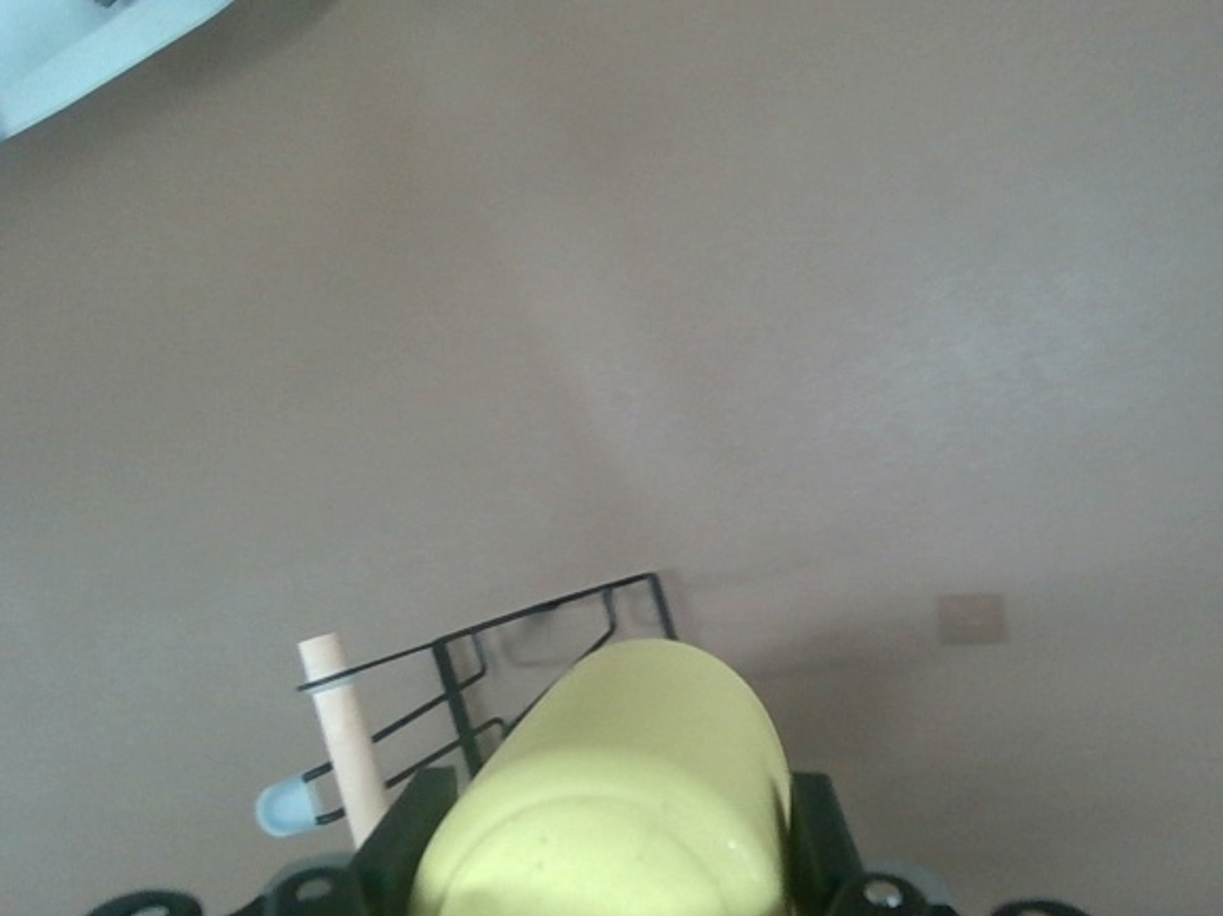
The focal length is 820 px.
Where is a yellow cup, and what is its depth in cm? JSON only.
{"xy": [604, 872], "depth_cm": 11.9}
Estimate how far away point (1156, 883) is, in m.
0.359
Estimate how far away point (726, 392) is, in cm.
40.5
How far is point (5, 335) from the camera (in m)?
0.526
